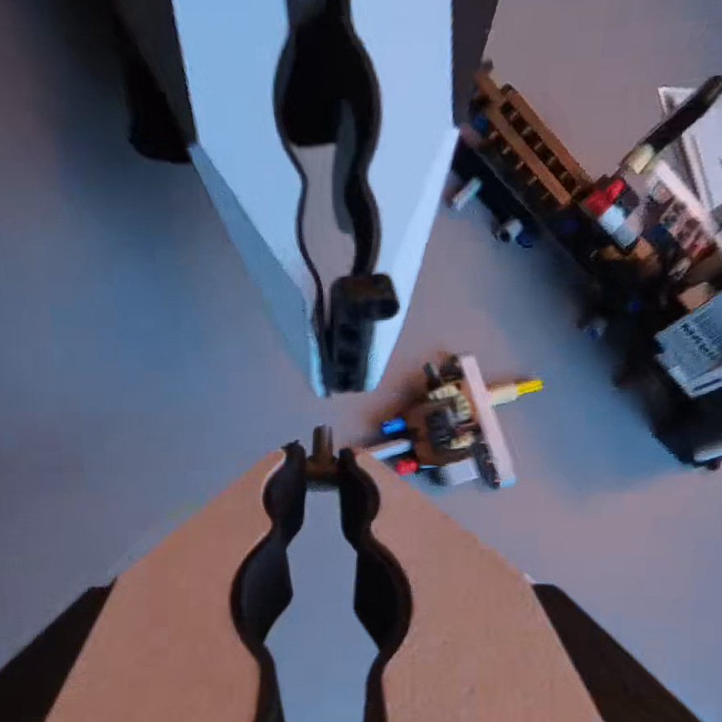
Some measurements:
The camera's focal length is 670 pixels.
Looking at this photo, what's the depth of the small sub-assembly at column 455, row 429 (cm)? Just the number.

25.3

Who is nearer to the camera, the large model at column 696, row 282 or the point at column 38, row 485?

point at column 38, row 485

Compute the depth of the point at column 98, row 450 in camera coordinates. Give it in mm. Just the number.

208

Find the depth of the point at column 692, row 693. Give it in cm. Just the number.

26.3

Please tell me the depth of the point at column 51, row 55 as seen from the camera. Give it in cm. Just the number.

25.8

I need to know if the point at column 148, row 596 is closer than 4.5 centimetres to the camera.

No.

